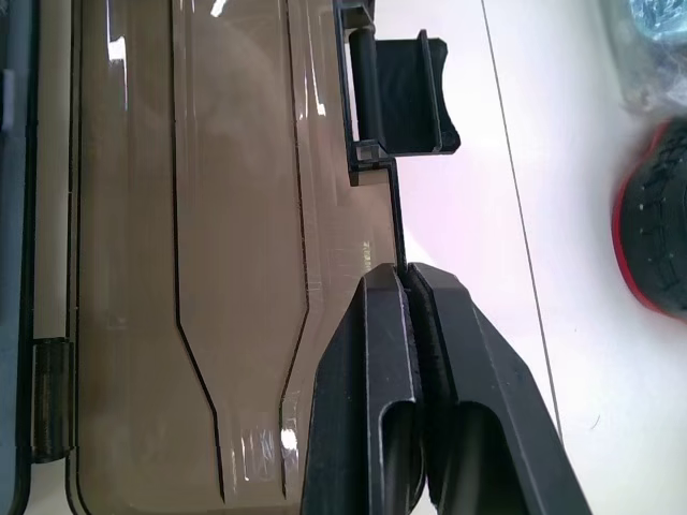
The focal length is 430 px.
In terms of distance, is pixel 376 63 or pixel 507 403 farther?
pixel 376 63

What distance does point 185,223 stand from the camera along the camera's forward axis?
141 millimetres

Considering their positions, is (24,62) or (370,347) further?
(24,62)

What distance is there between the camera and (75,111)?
145 millimetres

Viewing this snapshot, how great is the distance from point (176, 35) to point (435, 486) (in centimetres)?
16.4

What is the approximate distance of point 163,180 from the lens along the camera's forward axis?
0.144 meters

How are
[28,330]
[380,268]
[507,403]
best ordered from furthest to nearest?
1. [28,330]
2. [380,268]
3. [507,403]

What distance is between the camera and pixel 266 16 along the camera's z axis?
0.156m

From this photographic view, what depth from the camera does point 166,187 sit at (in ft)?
0.470

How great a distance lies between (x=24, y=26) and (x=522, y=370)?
0.559 feet

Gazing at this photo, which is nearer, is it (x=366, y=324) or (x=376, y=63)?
(x=366, y=324)

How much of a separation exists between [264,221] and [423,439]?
97 millimetres

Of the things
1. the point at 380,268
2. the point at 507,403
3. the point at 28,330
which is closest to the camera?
the point at 507,403

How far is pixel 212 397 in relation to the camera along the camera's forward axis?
133 mm

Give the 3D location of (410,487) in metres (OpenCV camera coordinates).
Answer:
(0.011, 0.034, 0.062)

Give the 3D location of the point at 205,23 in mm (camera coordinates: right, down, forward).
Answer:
(-49, -86, 155)

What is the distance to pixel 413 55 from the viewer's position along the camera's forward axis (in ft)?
0.372

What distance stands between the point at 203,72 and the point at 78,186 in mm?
59

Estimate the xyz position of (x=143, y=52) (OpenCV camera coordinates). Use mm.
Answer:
(-70, -74, 151)

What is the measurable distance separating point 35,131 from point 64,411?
0.289ft

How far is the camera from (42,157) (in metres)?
0.134

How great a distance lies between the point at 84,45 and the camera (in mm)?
147

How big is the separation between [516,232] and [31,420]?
10.01 inches
